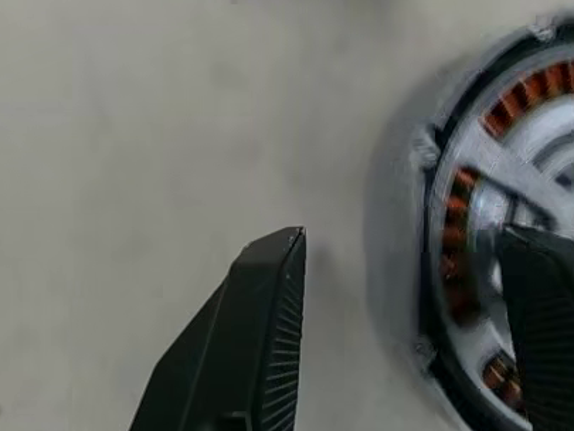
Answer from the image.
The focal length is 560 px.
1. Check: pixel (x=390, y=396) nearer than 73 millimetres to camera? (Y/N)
N
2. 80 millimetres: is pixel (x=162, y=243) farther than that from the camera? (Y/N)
Y
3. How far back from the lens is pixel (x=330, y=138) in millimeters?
114 millimetres
